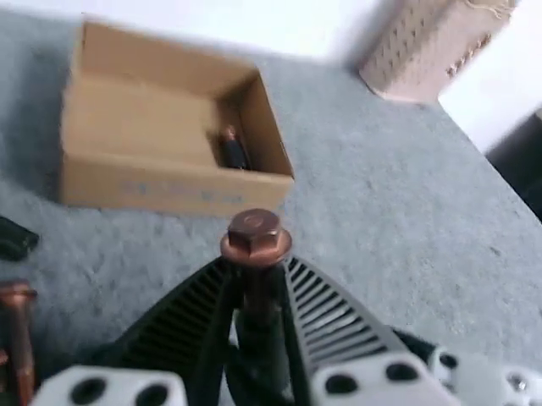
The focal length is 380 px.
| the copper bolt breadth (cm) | 2.0 |
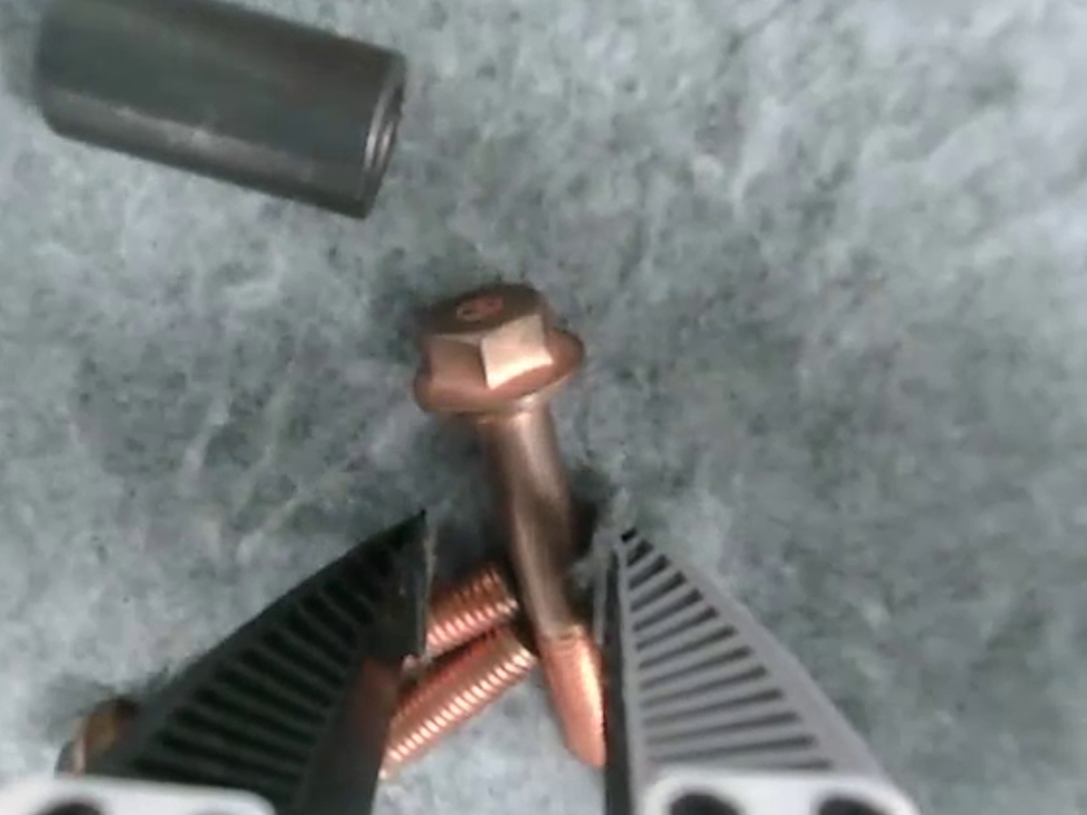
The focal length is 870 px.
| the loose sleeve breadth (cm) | 1.6 |
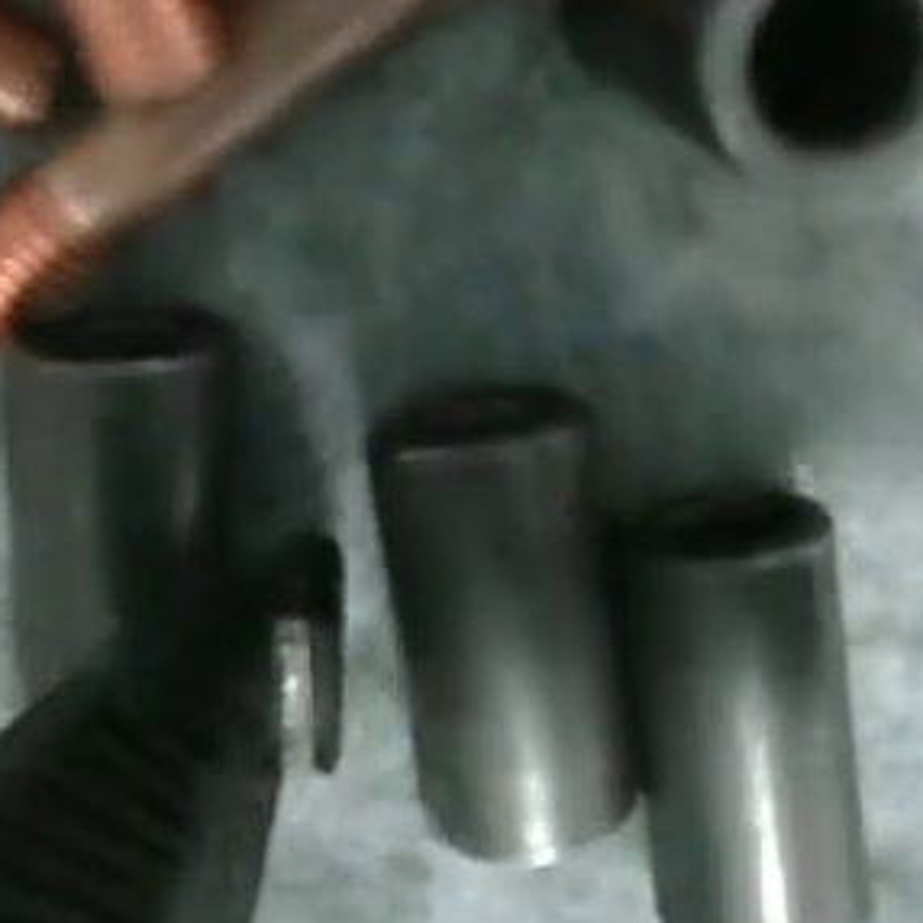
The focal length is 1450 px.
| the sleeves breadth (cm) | 1.7 |
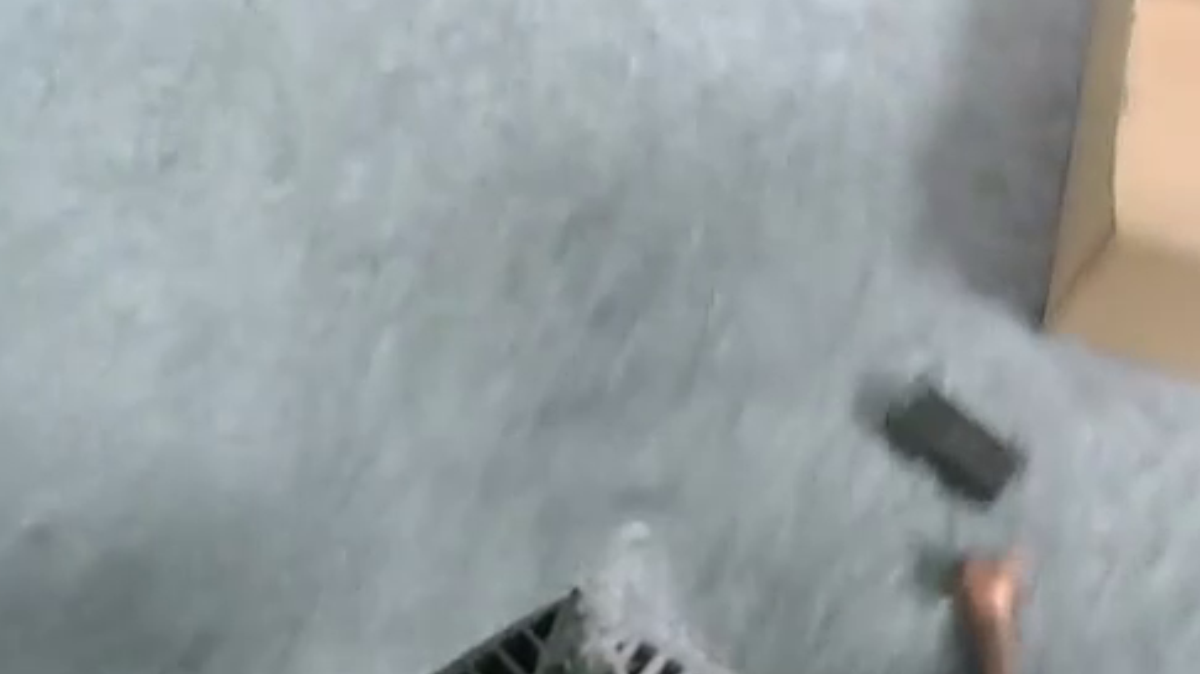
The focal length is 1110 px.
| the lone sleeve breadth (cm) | 1.6 |
